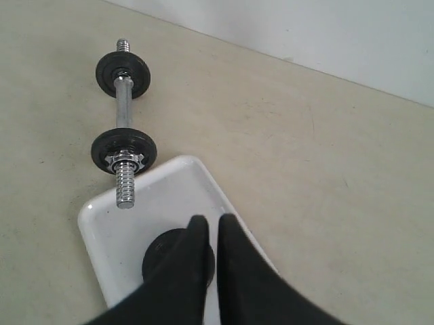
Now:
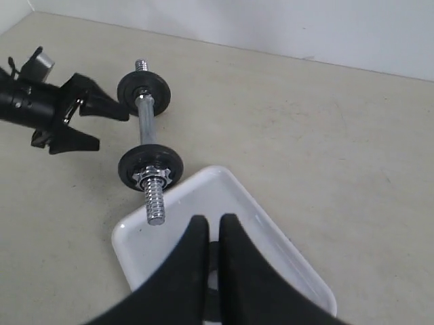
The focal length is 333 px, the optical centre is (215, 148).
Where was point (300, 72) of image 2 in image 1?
[278, 72]
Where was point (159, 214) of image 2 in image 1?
[128, 199]
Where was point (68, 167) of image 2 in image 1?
[38, 142]
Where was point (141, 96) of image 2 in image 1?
[120, 77]
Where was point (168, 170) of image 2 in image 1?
[141, 156]
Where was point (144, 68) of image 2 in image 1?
[126, 49]
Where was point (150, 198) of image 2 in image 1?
[121, 181]
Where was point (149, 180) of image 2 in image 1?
[122, 164]
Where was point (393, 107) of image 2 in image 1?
[360, 116]
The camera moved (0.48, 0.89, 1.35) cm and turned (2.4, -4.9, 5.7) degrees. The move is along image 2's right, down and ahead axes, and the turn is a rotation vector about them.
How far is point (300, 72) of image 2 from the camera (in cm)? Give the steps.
In image 1: (278, 72)
Lens distortion: small
Corrected for the turn = (278, 72) rotated by (-2.4, 4.9, -5.7) degrees = (300, 78)
Disparity in y = 78 - 72 = 6 px, too small to triangulate
Depth by eye ≈ 63.4 cm
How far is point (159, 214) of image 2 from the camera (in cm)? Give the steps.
In image 1: (128, 199)
Lens distortion: small
Corrected for the turn = (128, 199) rotated by (-2.4, 4.9, -5.7) degrees = (163, 219)
Disparity in y = 219 - 214 = 5 px, too small to triangulate
Depth by eye ≈ 43.6 cm
